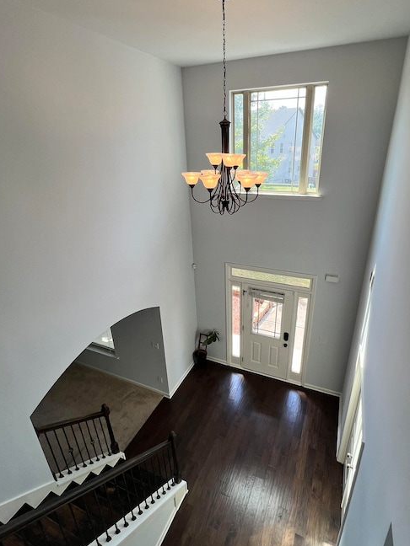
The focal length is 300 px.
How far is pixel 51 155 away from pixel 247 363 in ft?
15.2

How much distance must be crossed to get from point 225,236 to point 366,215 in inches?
83.0

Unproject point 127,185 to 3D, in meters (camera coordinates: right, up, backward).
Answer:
(-0.91, 1.05, -3.61)

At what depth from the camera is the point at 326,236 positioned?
13.9 feet

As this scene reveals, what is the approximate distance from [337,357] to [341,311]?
0.86m

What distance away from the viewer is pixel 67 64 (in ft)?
8.81

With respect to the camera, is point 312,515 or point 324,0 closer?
point 324,0

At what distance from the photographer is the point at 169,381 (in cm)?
525

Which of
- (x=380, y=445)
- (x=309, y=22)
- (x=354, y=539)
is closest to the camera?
(x=380, y=445)

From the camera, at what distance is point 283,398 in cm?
515

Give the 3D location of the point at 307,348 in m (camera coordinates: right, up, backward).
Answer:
(1.75, -1.27, -5.03)

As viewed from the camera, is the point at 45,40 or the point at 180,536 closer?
the point at 45,40

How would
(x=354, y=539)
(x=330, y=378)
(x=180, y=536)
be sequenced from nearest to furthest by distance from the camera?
(x=354, y=539) → (x=180, y=536) → (x=330, y=378)

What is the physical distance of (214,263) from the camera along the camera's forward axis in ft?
17.2

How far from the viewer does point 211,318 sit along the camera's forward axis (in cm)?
575

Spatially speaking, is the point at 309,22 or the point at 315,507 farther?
the point at 315,507

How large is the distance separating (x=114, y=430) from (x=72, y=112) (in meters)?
4.50

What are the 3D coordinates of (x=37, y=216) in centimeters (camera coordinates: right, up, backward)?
(-145, 50, -267)

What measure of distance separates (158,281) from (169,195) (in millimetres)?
1290

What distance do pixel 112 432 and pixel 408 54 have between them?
5783mm

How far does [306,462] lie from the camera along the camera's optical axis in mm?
4156

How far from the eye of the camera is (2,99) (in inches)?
89.8

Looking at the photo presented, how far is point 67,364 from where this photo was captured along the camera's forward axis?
10.5ft
